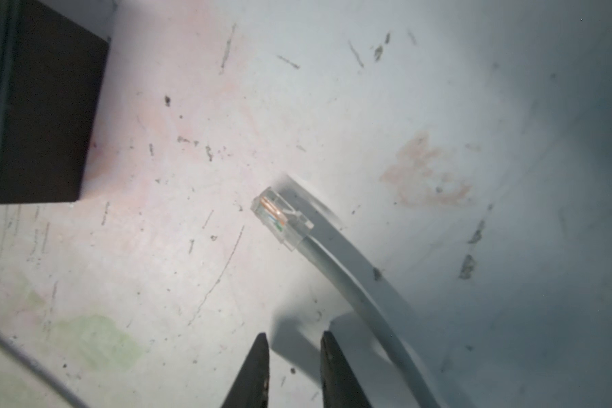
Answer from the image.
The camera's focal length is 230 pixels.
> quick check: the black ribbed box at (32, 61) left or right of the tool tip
left
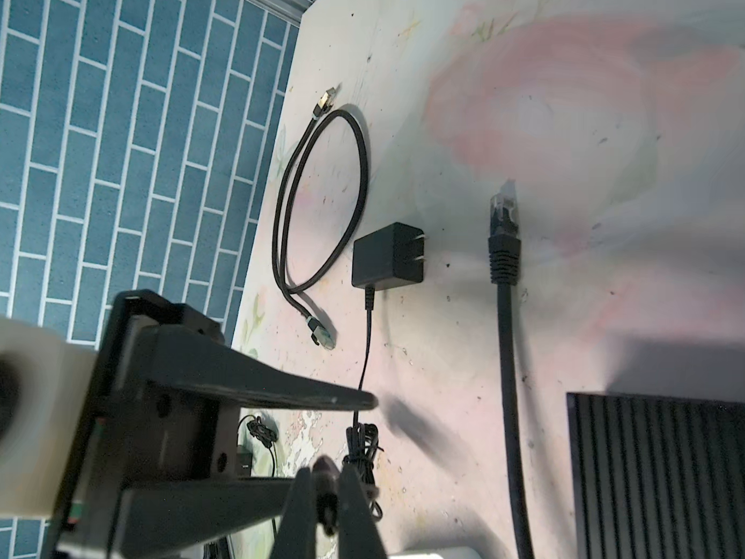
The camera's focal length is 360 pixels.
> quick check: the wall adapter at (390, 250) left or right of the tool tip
right
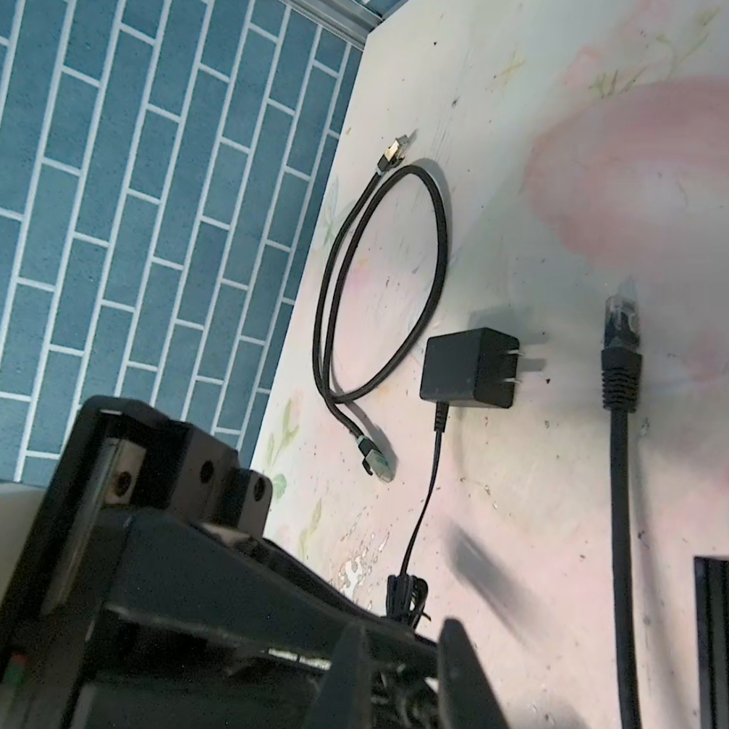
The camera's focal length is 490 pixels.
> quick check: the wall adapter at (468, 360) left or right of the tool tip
right
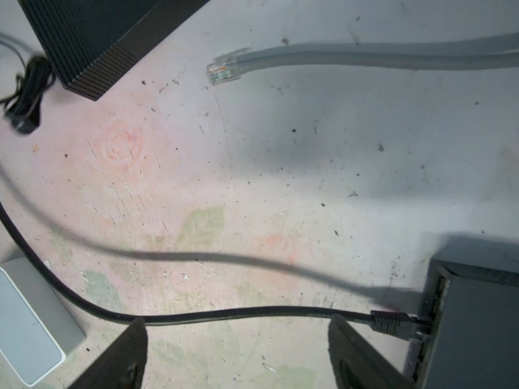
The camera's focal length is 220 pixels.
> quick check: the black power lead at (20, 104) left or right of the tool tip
left
